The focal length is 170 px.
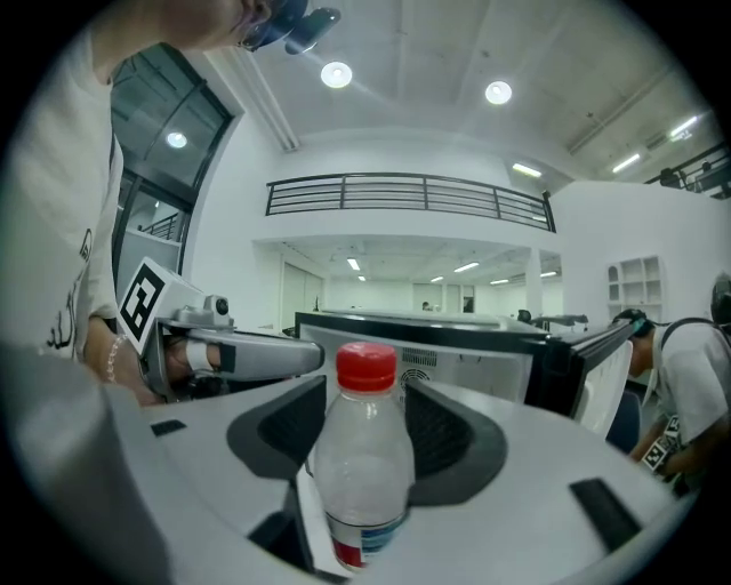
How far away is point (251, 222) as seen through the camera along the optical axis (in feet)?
8.942

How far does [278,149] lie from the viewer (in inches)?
117.31

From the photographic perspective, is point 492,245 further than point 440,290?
No

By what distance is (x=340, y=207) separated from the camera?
288.7cm

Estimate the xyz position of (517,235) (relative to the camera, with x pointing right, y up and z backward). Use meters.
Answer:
(2.896, 1.131, -2.622)

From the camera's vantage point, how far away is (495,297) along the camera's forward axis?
6.219m

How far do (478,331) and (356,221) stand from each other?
9.392ft

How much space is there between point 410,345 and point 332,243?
403.9 cm

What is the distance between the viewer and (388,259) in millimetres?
4805

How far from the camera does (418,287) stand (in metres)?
6.886

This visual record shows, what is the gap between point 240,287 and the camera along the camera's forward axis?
8.584 feet

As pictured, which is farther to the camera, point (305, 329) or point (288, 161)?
point (288, 161)

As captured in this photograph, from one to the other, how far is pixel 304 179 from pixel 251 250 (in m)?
1.737

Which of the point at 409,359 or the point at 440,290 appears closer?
the point at 409,359

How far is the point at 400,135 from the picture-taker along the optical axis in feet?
9.606

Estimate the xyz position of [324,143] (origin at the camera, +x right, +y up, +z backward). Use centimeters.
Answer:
(-99.1, 341.6, -309.3)

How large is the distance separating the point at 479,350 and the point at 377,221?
9.315 feet
